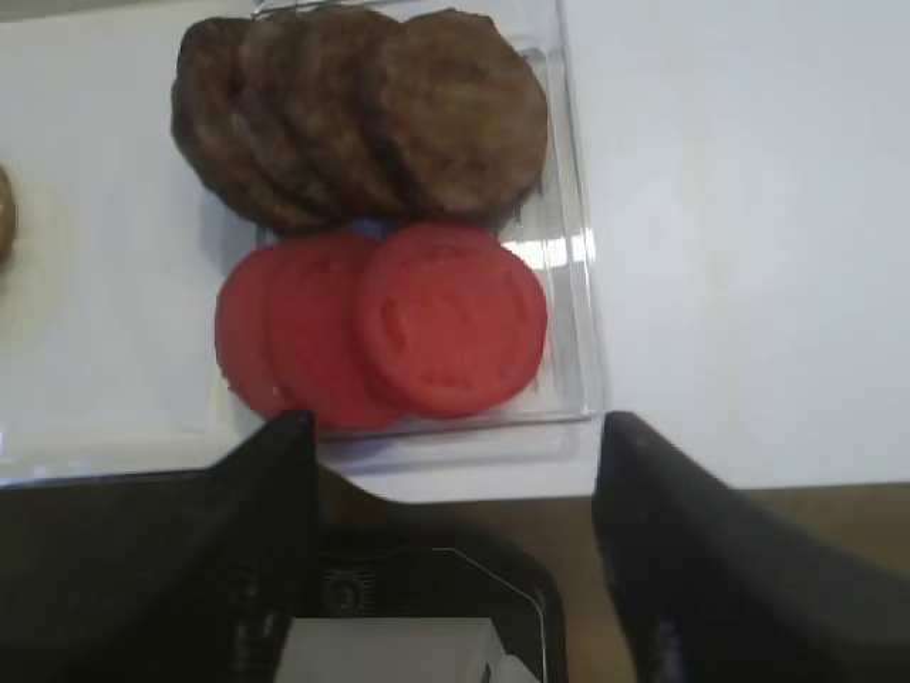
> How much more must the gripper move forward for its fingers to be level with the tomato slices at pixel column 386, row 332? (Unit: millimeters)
147 millimeters.
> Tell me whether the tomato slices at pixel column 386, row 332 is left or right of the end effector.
Left.
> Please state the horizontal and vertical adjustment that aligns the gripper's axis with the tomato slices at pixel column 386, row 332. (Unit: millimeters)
27 millimeters to the left and 37 millimeters down.
